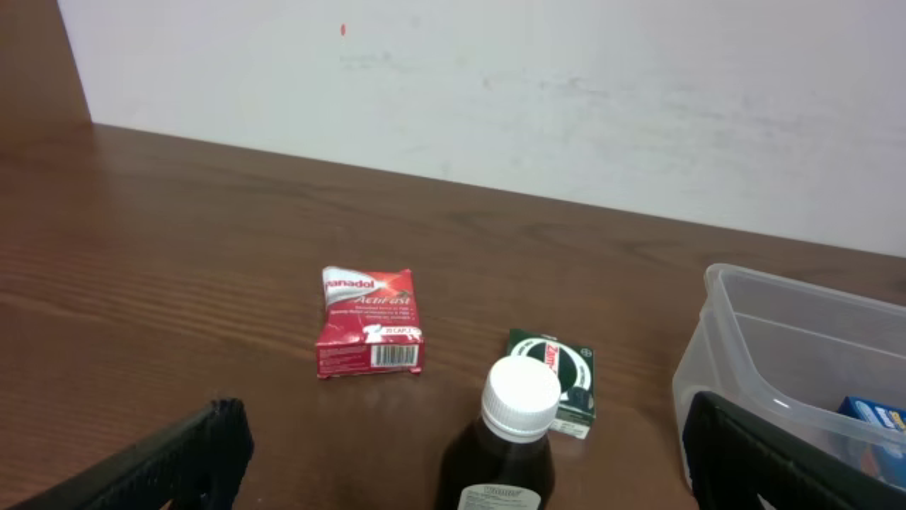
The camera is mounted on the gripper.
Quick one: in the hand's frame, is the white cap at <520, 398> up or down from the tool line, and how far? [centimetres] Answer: 5.3 cm down
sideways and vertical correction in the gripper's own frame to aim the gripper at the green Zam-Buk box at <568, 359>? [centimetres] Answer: 7.7 cm to the right / 13.1 cm down
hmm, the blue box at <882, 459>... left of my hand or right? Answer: Right
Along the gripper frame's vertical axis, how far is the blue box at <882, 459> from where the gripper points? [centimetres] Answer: 10.8 cm down
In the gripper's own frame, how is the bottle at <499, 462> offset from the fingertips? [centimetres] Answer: 1.8 cm to the right / 8.4 cm down / 5.9 cm forward
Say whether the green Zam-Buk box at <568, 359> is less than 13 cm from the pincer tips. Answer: No
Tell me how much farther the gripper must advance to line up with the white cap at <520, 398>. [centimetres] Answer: Approximately 6.2 cm
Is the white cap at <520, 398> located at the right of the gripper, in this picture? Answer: Yes
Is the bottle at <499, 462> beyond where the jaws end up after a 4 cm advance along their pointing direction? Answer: Yes
